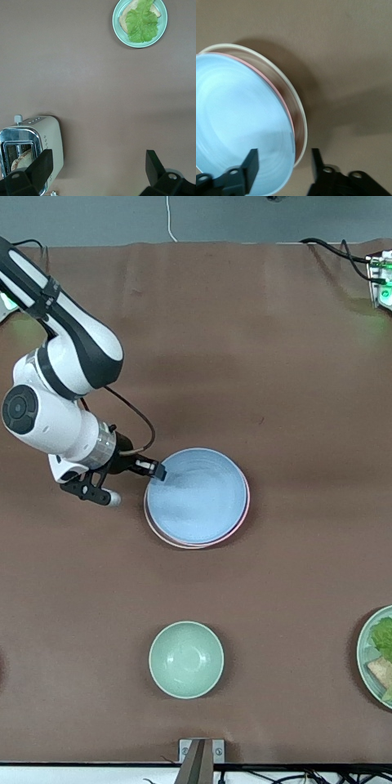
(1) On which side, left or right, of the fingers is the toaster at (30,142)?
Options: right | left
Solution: left
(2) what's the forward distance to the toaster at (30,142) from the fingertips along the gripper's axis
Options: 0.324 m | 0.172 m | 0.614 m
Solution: 0.324 m
